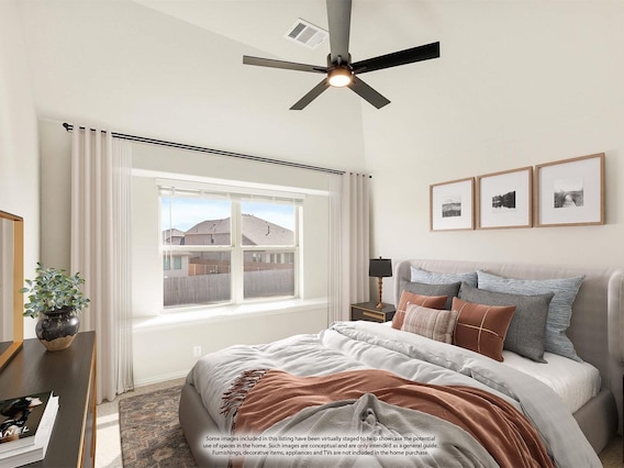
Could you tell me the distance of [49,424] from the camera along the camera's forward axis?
1.02 m

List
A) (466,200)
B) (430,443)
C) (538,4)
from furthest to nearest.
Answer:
(466,200) → (538,4) → (430,443)

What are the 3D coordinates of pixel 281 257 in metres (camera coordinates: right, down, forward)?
(-0.41, 0.33, 4.58)

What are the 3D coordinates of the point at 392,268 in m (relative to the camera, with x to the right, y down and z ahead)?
(1.05, 0.45, 4.21)

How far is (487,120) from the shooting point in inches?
119

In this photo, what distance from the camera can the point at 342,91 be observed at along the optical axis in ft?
11.7

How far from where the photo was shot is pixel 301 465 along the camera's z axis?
1.15 meters

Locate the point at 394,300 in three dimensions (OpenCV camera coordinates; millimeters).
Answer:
(992, 791, 3888)

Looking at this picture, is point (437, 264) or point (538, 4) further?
point (437, 264)

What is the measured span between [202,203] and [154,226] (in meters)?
0.60

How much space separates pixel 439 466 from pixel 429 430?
0.13 metres

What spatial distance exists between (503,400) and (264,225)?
3.42 metres

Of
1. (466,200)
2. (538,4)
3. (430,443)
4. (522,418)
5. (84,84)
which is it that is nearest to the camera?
(430,443)

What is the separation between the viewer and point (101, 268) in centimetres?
300

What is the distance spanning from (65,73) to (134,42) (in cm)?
60

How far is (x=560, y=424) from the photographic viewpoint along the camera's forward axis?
5.00 feet

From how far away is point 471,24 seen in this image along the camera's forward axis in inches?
94.1

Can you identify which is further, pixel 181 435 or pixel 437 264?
pixel 437 264

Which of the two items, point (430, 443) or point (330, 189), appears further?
point (330, 189)

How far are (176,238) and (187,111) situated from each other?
1453mm

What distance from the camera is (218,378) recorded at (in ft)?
6.44

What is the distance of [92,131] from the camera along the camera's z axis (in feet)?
9.76

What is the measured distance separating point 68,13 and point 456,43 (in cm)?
284
